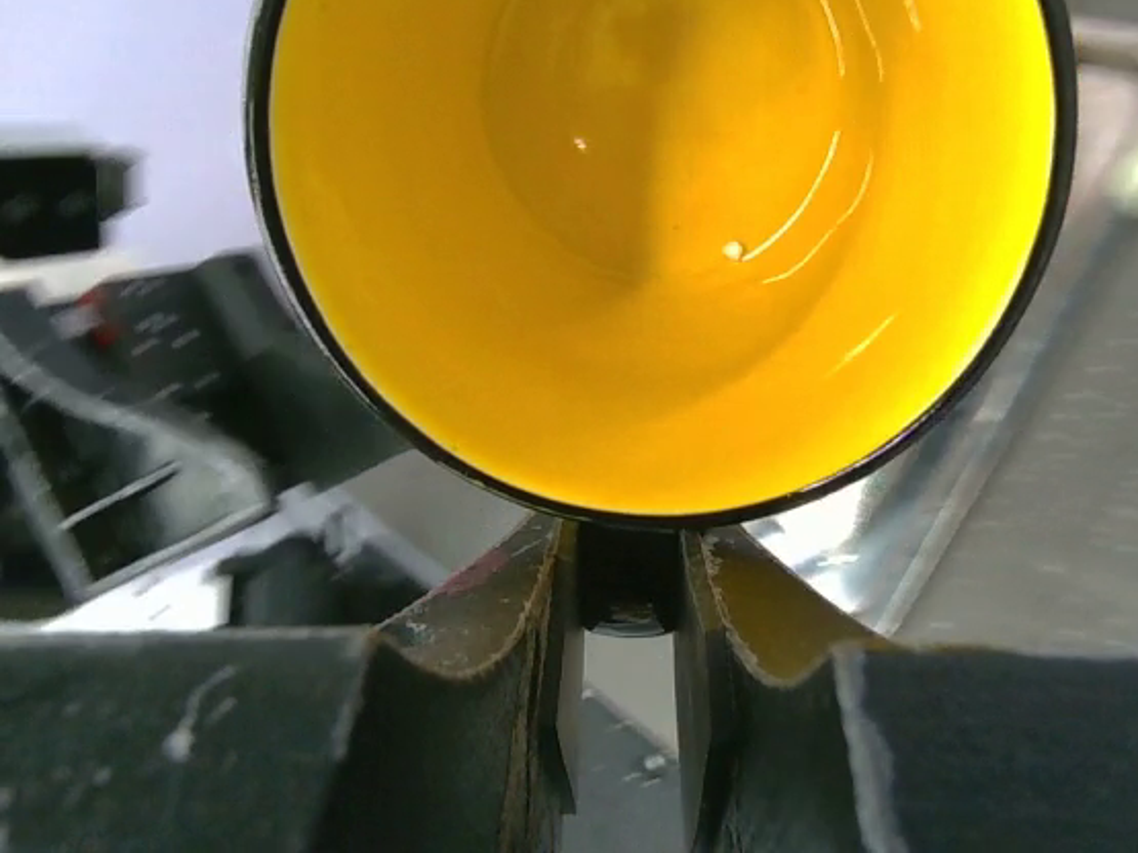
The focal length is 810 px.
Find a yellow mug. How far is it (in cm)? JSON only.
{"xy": [663, 175], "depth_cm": 13.8}
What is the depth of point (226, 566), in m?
0.53
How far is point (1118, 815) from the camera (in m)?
0.03
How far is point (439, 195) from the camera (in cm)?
11.9
